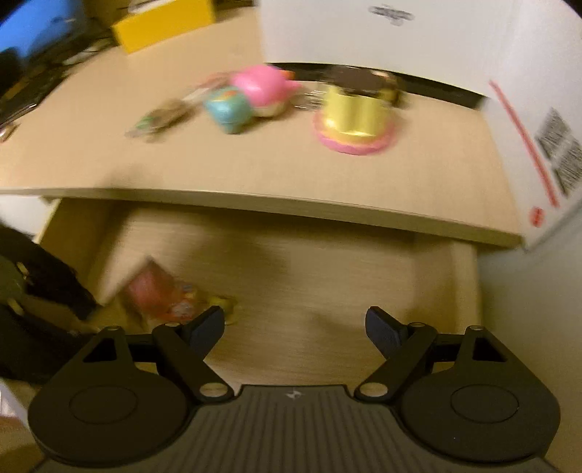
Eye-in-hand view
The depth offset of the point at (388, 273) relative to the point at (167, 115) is 0.060 metres.
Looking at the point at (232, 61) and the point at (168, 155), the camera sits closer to the point at (168, 155).
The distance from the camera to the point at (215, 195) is 0.161 metres.
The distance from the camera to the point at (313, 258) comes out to 0.259 metres.
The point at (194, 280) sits 0.261 metres from the camera.
